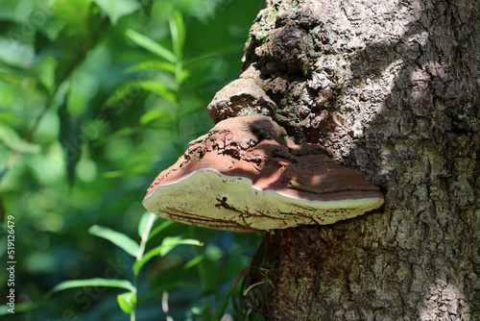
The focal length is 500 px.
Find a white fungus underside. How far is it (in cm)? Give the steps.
Location: (245, 205)
Opposite edges: (147, 197), (377, 207)
Size in the image = √((377 − 147)² + (207 − 197)²) = 230 px
True size ≈ 21.2 cm
Depth = focal length × true size ÷ size in the image = 500 × 21.2 ÷ 230 = 46.1 cm
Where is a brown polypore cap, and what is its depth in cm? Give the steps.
Location: (258, 182)
Opposite edges: (156, 178), (377, 187)
Size in the image = √((377 − 156)² + (187 − 178)²) = 221 px
True size ≈ 19.8 cm
Depth = focal length × true size ÷ size in the image = 500 × 19.8 ÷ 221 = 44.8 cm
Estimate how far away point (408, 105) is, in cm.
48.1
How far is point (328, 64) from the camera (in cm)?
50.8
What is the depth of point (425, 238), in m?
0.47
